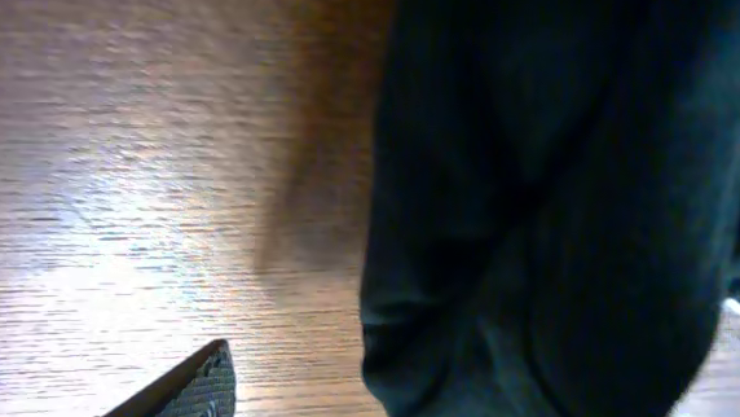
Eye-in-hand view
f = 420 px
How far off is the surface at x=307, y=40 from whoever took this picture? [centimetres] 6.9 centimetres
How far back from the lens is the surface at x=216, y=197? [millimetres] 86 millimetres
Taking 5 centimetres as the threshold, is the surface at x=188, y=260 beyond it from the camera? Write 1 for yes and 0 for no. 1
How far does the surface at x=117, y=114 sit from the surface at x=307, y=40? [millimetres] 37 millimetres
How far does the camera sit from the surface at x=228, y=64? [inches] 2.8 inches
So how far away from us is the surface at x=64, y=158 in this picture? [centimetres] 8.0 centimetres
